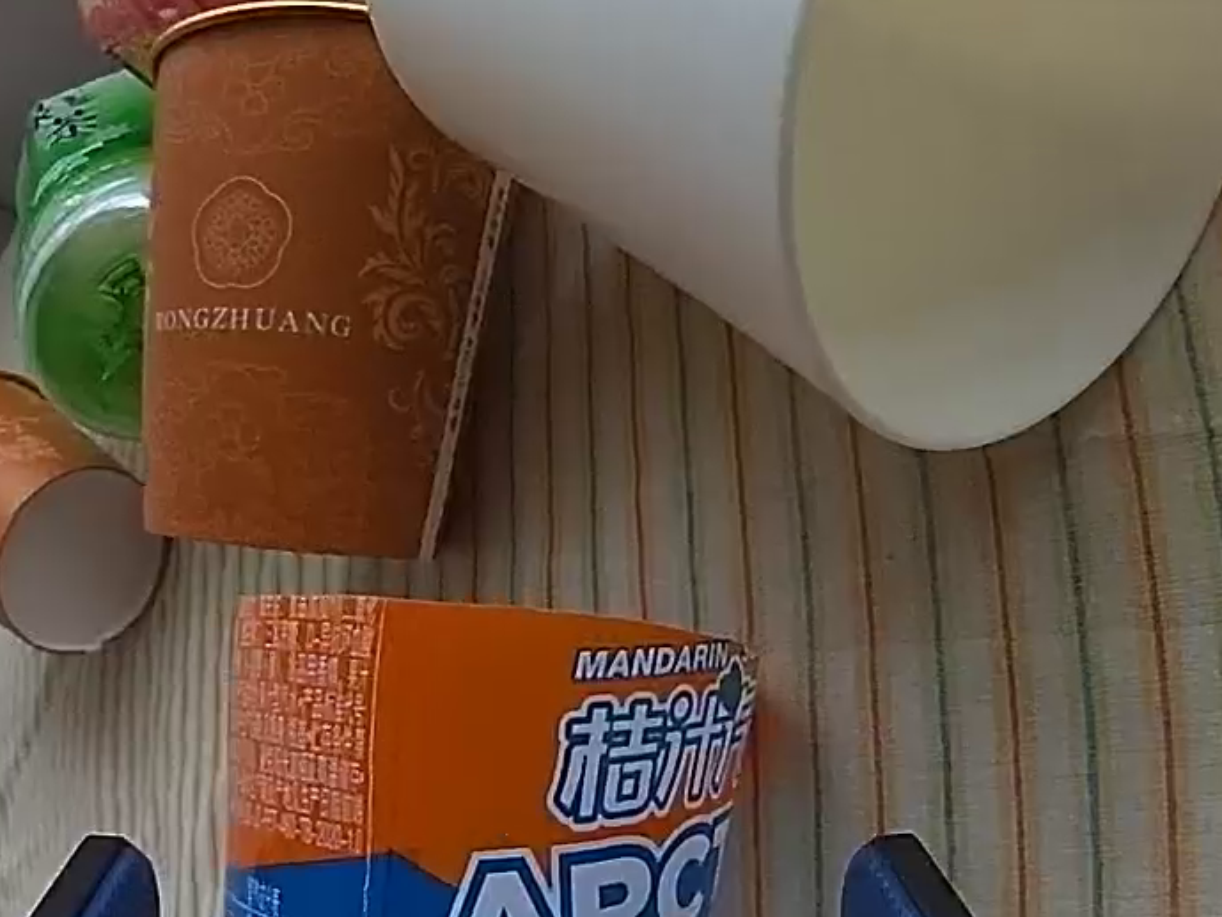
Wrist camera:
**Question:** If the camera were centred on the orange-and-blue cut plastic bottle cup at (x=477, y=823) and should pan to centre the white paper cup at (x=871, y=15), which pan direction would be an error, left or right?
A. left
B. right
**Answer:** A.

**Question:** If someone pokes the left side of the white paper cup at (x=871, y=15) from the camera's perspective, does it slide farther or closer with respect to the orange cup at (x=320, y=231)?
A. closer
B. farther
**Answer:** B.

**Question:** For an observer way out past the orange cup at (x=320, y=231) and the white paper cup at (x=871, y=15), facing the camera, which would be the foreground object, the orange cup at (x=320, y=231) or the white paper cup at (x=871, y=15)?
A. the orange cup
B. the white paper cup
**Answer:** A.

